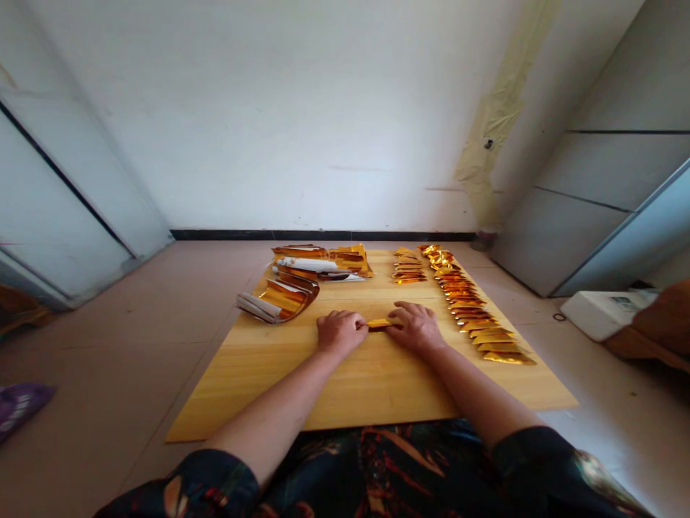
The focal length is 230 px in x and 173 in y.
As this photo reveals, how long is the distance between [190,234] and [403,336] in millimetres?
2041

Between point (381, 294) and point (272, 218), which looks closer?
point (381, 294)

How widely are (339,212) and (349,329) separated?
4.808ft

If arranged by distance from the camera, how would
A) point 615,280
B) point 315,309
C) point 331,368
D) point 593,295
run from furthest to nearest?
point 615,280 → point 593,295 → point 315,309 → point 331,368

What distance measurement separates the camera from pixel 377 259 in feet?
2.41

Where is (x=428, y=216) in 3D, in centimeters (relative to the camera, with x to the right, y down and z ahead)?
(69.5, -46.8, 181.3)

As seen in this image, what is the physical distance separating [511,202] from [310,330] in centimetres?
177.6

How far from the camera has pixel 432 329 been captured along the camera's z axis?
0.40 meters

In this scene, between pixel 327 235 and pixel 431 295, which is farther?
pixel 327 235

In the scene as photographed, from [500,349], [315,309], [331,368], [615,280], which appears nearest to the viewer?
[331,368]

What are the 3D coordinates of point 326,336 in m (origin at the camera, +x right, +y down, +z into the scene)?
(-0.031, 0.180, 0.409)

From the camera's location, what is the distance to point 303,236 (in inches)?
74.54

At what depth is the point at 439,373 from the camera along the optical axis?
34.5cm

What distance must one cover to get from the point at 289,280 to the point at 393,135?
1.49 metres

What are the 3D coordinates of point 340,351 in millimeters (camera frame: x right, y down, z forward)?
(-6, 198, 374)

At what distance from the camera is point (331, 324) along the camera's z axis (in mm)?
427

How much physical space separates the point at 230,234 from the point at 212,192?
17.32 inches

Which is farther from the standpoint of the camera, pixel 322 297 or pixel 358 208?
pixel 358 208

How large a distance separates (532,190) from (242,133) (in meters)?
1.85

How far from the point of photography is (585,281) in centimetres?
115.5

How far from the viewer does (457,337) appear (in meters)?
0.44

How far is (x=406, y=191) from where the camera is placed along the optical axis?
5.449 ft

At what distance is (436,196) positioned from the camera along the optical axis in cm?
166.2
